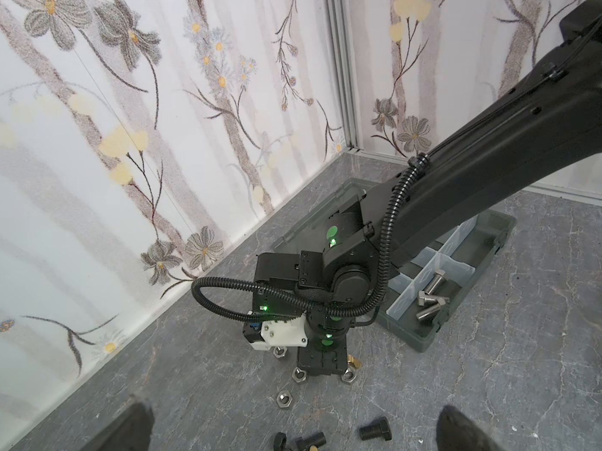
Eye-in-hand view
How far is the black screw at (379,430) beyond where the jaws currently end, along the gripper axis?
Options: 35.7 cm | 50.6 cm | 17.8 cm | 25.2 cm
17.8 cm
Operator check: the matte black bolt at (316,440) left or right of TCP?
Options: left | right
right
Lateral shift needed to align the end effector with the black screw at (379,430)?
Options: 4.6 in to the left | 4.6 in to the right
4.6 in to the right
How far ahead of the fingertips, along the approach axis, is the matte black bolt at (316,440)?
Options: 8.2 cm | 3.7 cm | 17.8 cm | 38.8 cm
17.8 cm
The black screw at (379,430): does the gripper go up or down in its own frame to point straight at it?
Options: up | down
down
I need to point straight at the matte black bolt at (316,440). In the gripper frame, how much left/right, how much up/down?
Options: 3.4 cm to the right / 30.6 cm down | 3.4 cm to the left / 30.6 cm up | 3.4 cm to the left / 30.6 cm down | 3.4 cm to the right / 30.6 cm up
3.4 cm to the right / 30.6 cm down
